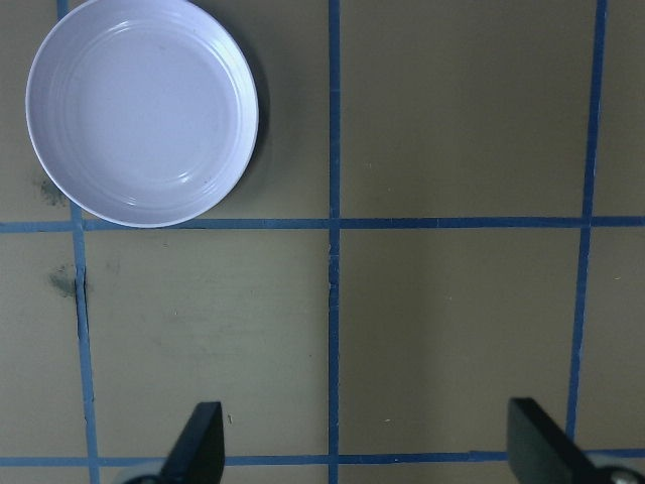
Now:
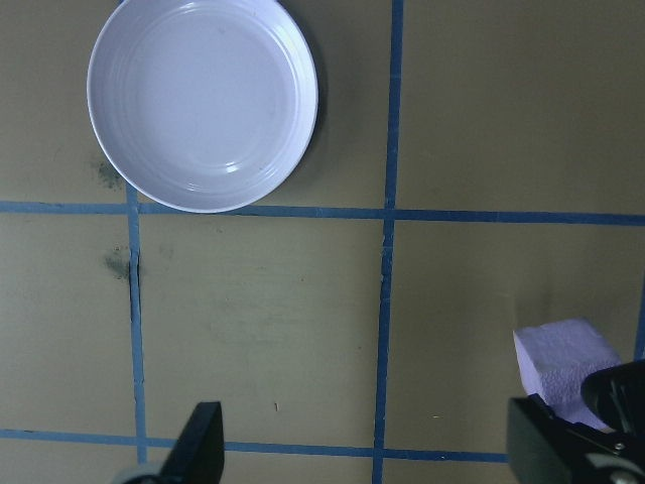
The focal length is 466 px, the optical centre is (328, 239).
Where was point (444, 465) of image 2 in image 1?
[398, 468]
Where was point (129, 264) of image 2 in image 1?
[75, 282]
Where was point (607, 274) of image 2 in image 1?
[543, 275]
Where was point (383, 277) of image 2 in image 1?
[331, 285]
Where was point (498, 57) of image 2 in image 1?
[432, 71]
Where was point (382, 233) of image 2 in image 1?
[328, 242]
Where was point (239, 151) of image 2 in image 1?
[183, 166]
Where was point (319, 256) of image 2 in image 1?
[267, 267]
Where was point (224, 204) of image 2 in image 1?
[168, 218]
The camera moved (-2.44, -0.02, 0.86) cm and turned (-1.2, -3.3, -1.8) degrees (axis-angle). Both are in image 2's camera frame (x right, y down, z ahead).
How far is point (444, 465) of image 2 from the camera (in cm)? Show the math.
In image 1: (398, 468)
Lens distortion: small
With the camera's turn undone = (398, 468) rotated by (1.2, 3.3, 1.8) degrees = (418, 461)
Disparity in x = 418 - 444 = -26 px
Pixels from centre = 418 - 328 = 90 px
Depth = (focal length * move right - pixels from centre * move ahead) / disparity = (466 * (-2.44) - 90 * 0.86) / (-26) = (-1137.04 - 77.4) / (-26) = -1214.44 / (-26) = 46.7 cm
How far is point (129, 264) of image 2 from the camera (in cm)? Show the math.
In image 1: (75, 282)
Lens distortion: small
With the camera's turn undone = (75, 282) rotated by (1.2, 3.3, 1.8) degrees = (108, 264)
Disparity in x = 108 - 129 = -21 px
Pixels from centre = 108 - 328 = -220 px
Depth = (focal length * move right - pixels from centre * move ahead) / disparity = (466 * (-2.44) - (-220) * 0.86) / (-21) = (-1137.04 - (-189.2)) / (-21) = -947.84 / (-21) = 45.1 cm
